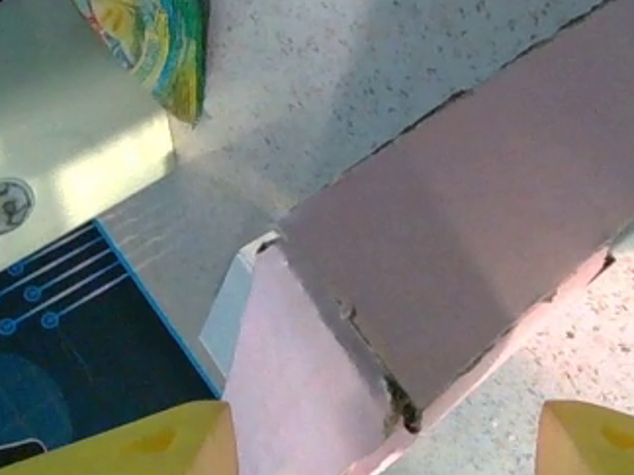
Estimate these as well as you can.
The distance between the lens and point (308,474) is 14 cm.
The direct distance between point (308,474) and point (472,288) works out to 5 cm.
From the lens, point (472,288) is about 10 cm away.
The vector from point (552,438) to point (462,442) has a length of 33 cm.
Between point (462,442) and point (588,395), the one that comes first in depth is point (588,395).
Point (425,325) sits 10 cm from the camera.
Seen from the camera, point (411,151) lies at a depth of 11 cm.
